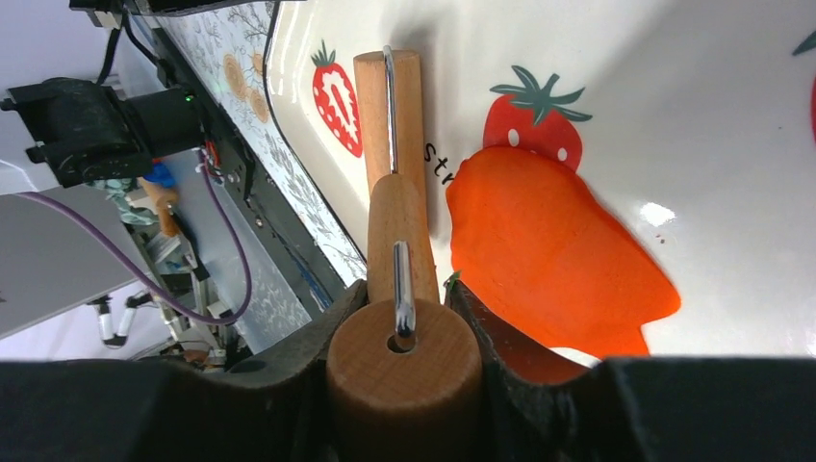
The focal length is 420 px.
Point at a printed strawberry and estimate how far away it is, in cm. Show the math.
Pixel: (332, 90)
Endpoints: (319, 50), (354, 155)
Span in the image = √((354 - 319)² + (155 - 50)²) = 111 px
Real span ≈ 6.5 cm
Distance = focal length · real span / span in the image = 420 · 6.5 / 111 = 24.6 cm
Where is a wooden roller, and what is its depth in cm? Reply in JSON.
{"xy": [163, 196], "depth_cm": 71.2}
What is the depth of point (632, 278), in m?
0.163
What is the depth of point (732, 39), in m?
0.113
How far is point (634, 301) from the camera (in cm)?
16.6
